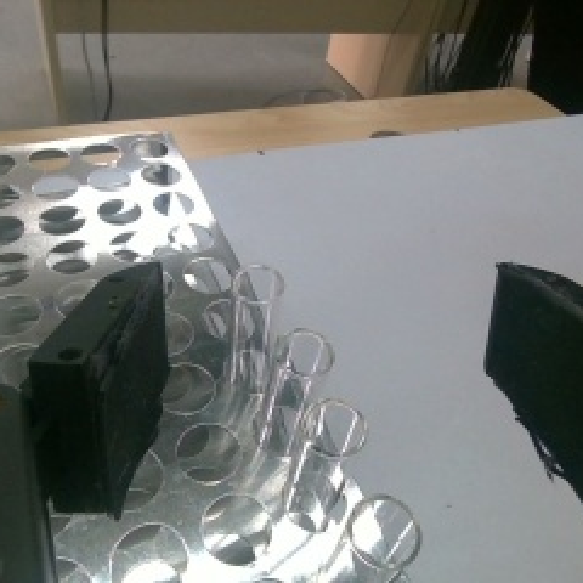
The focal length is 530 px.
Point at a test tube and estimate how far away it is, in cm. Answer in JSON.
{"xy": [251, 329], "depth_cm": 18.9}
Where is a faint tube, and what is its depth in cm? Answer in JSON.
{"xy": [290, 389], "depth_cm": 17.5}
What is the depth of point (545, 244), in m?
0.379
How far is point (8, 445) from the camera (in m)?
0.060
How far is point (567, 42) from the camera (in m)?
1.241
